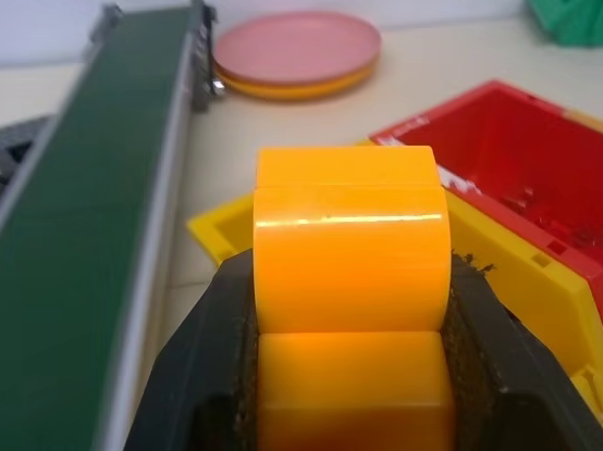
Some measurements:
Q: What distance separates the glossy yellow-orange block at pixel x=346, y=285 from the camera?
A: 7.5 cm
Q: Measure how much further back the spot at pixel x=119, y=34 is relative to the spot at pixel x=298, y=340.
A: 34.9 cm
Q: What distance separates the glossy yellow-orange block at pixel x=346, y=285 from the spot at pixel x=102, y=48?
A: 42.6 cm
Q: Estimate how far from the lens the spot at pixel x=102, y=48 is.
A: 40.6 cm
